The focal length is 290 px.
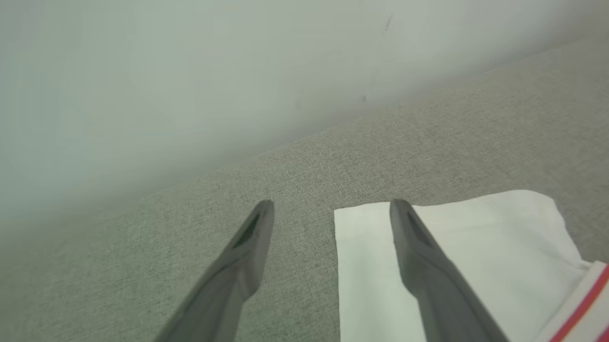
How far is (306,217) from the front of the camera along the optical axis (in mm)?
184

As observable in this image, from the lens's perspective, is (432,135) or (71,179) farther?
(71,179)

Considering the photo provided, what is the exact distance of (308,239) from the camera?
17.2 centimetres

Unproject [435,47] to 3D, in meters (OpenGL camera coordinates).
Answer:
(0.178, 0.165, -0.394)

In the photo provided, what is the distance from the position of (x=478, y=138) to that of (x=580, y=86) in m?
0.128

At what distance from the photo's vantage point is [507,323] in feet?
0.407

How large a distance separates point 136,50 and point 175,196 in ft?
0.482

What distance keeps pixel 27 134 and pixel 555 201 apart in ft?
1.418

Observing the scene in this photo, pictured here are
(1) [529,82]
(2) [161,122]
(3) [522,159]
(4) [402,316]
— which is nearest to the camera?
(4) [402,316]

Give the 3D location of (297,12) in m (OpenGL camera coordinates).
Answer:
(-0.005, 0.156, -0.304)

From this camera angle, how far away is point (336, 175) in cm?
20.7

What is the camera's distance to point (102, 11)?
25.0cm

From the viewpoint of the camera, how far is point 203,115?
34.1 centimetres

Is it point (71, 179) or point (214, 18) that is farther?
point (71, 179)

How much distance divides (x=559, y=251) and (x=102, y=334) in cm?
25.2

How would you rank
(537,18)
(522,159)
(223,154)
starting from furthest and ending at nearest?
(537,18) > (223,154) > (522,159)

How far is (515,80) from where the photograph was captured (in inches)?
10.21

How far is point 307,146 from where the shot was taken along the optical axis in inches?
9.25

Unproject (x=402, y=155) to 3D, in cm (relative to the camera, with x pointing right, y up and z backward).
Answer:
(7.3, 1.1, -21.1)

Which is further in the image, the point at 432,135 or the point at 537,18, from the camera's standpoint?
the point at 537,18

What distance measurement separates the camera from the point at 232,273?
7.9 centimetres

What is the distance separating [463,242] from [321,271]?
3.28 inches

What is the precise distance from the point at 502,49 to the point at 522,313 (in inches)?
17.92
